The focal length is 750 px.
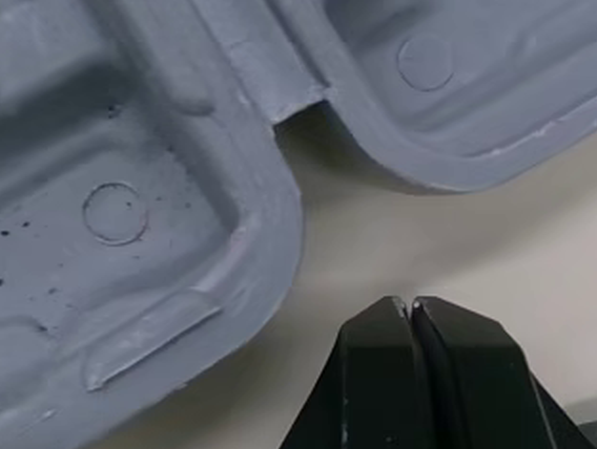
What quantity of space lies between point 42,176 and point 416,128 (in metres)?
0.048

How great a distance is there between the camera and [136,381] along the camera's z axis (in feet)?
0.279

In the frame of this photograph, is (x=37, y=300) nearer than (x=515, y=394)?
No

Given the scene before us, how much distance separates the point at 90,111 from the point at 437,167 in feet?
0.141

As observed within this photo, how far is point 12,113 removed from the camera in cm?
9.0

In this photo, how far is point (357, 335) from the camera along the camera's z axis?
83mm

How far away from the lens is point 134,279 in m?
0.094

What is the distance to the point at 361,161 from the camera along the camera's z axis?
9.8 cm

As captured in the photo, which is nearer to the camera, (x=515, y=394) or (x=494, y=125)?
(x=515, y=394)

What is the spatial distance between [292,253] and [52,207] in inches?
1.24

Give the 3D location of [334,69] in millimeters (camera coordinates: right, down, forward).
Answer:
(5, -19, 94)

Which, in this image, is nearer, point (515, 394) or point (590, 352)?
point (515, 394)

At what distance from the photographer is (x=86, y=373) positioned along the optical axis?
8.6 cm

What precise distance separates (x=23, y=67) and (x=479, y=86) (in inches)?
2.30

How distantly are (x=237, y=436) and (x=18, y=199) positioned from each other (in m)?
0.040

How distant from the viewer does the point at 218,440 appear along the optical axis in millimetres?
93

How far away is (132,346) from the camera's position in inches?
3.39

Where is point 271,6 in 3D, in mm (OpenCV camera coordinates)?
(-3, -27, 94)

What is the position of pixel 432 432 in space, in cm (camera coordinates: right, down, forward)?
(1.2, 1.9, 6.6)

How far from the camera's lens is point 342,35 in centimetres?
9.9

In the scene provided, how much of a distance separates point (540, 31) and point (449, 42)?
1.4 cm
